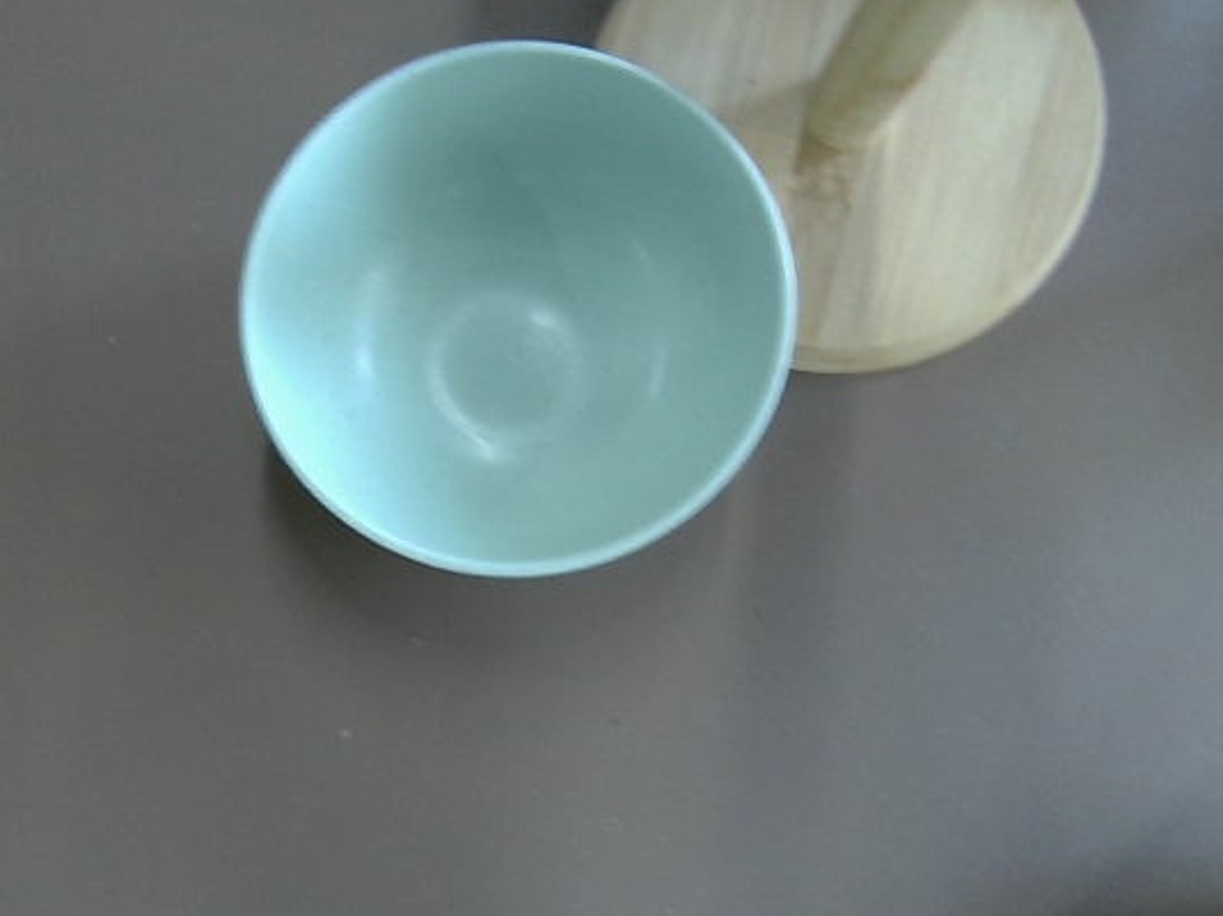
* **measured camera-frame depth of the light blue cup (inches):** 12.3
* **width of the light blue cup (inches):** 5.3
